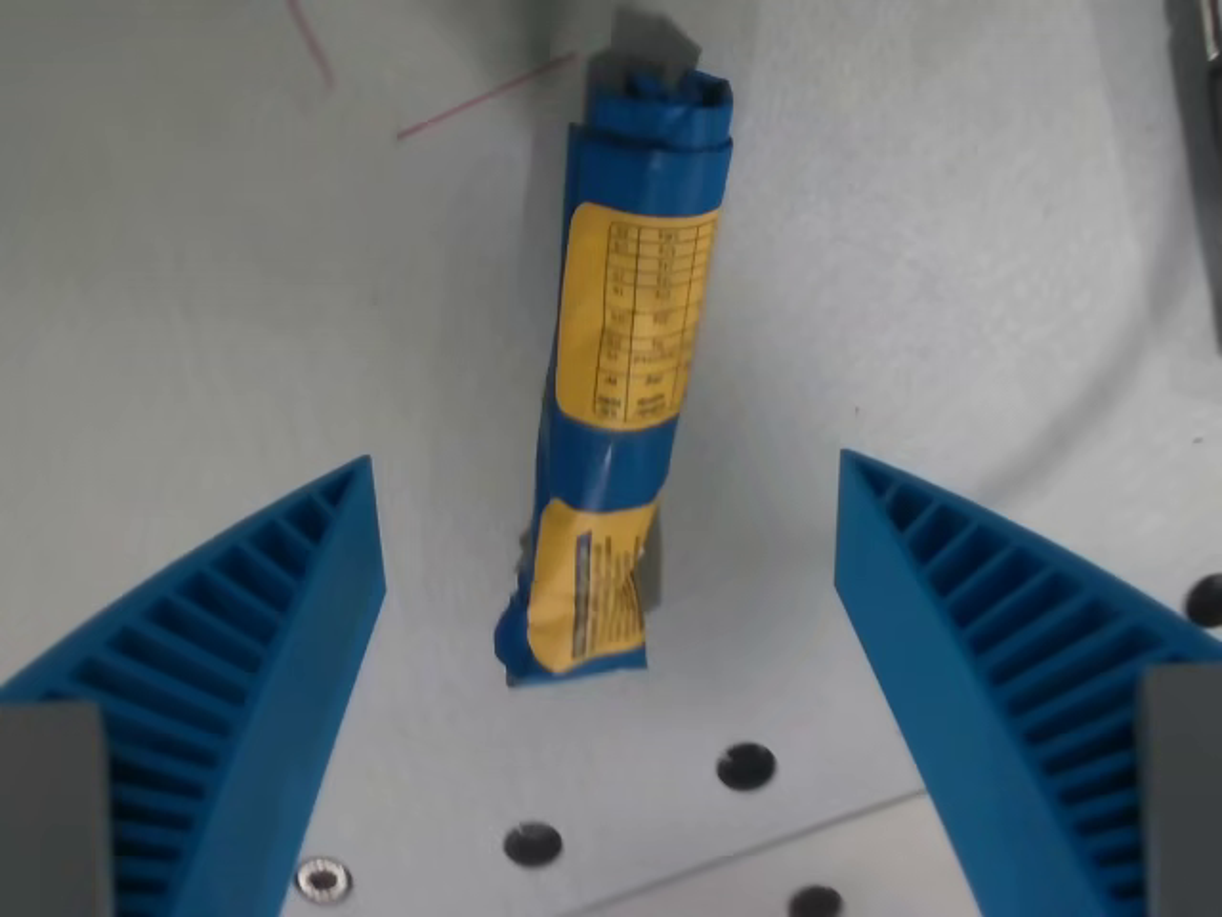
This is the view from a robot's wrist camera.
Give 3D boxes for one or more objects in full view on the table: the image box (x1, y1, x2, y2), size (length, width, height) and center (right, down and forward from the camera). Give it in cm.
1. blue rolled plastic package: [495, 71, 731, 684]; [14.8, 3.5, 3.6]; [-0.2, -1.4, 27.6] cm

